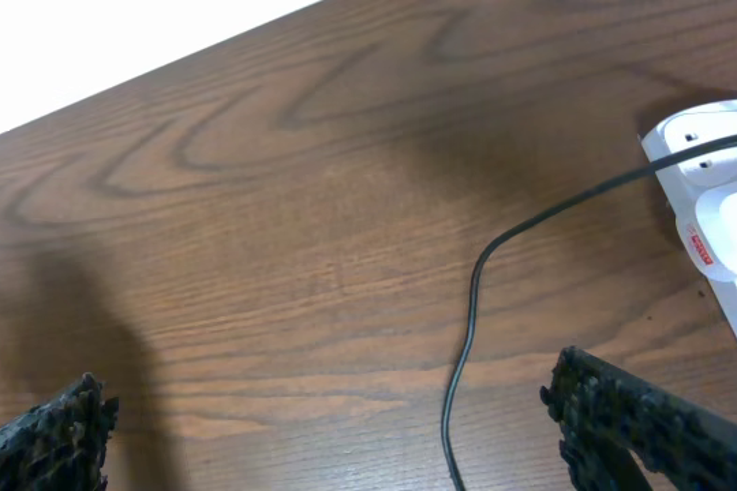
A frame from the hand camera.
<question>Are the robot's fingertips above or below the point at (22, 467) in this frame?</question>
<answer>Above.</answer>
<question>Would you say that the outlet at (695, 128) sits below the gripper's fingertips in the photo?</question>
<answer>No.</answer>
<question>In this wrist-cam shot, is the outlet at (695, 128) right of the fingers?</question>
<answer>yes</answer>
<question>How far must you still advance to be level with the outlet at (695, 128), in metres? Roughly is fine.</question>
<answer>Approximately 0.20 metres.</answer>
